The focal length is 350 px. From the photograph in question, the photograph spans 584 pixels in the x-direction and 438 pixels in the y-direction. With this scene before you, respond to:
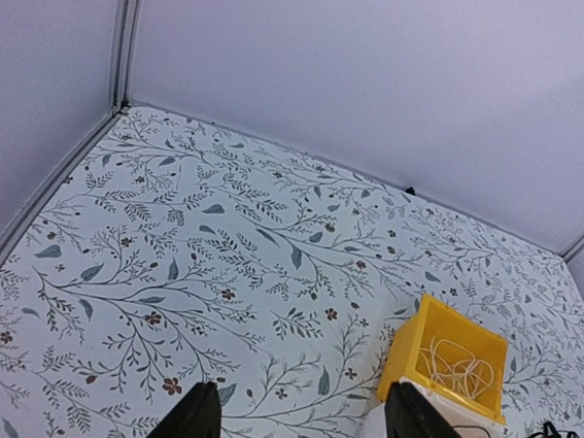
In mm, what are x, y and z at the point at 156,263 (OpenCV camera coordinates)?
(-158, 51, 386)

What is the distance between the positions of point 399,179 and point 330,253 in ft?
0.98

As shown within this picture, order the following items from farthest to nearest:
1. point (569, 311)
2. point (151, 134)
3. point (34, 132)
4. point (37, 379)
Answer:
1. point (569, 311)
2. point (151, 134)
3. point (34, 132)
4. point (37, 379)

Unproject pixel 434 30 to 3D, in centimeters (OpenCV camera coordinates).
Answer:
(23.3, -31.4, 49.2)

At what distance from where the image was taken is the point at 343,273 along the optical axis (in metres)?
0.47

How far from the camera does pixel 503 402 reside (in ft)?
1.28

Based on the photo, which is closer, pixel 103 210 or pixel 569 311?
pixel 103 210

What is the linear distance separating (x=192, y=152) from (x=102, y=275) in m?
0.26

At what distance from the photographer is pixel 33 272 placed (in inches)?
12.44

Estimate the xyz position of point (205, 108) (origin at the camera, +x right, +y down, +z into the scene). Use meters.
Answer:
(-0.164, -0.208, 0.630)

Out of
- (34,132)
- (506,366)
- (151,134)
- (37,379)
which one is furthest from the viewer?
(151,134)

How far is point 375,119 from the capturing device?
61.7cm

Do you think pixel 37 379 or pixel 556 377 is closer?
pixel 37 379

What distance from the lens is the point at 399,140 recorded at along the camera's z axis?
0.64 metres

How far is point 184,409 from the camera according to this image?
0.08m

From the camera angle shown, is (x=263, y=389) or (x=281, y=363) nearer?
(x=263, y=389)

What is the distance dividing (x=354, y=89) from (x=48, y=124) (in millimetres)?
502

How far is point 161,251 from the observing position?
0.40 metres

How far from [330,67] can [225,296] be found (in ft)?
1.35

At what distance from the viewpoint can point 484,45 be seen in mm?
493

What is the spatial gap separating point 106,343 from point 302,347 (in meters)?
0.21

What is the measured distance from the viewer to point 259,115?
0.63 meters

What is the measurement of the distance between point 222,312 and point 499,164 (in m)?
0.62
